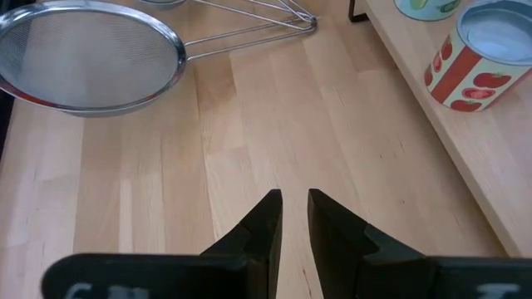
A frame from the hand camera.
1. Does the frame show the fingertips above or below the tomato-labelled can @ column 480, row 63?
Below.
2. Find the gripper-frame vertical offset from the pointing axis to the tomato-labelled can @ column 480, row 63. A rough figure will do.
Up: 0.05 m.
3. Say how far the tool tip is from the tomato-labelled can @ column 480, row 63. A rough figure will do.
0.17 m.
